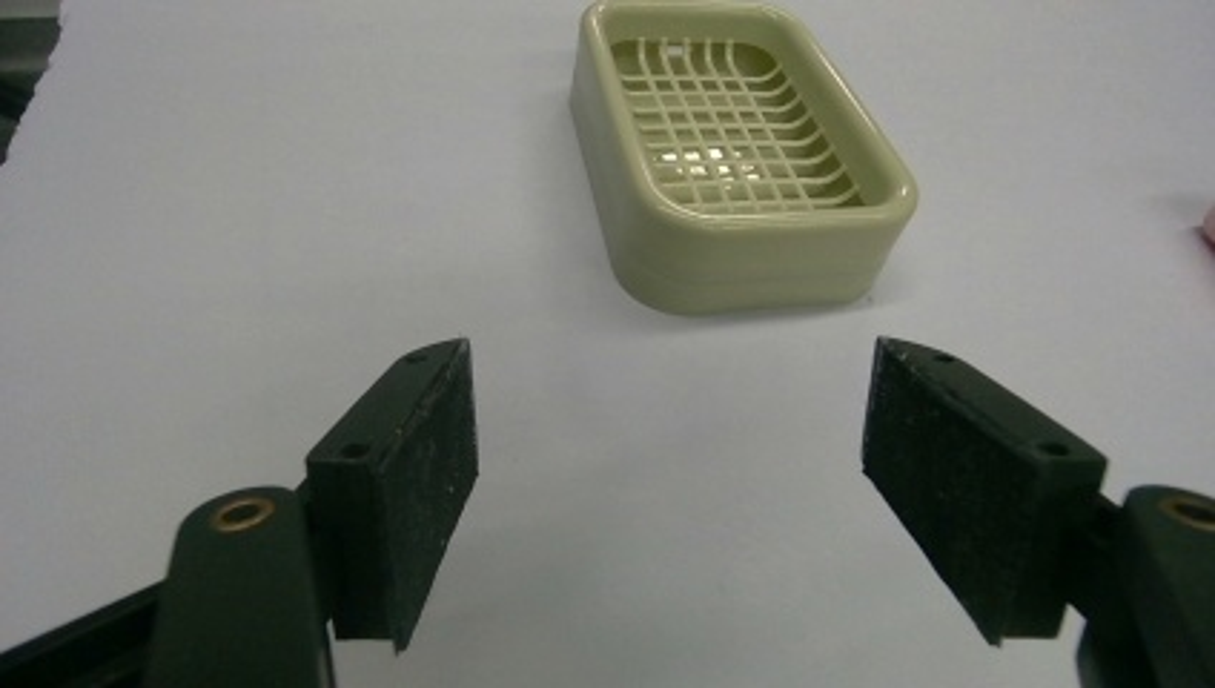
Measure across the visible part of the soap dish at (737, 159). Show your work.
Physical size ≈ 9.8 cm
Edges: (583, 157), (898, 157)
Size in pixels = 898 − 583 = 315 px
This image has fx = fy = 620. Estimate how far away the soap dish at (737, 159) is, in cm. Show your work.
Distance = focal length × physical size ÷ size in pixels = 620 × 9.8 ÷ 315 = 19.3 cm
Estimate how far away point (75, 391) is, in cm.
14.7
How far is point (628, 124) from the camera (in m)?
0.178
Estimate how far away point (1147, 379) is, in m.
0.186
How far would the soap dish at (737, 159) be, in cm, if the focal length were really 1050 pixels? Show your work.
Distance = focal length × physical size ÷ size in pixels = 1050 × 9.8 ÷ 315 = 32.7 cm
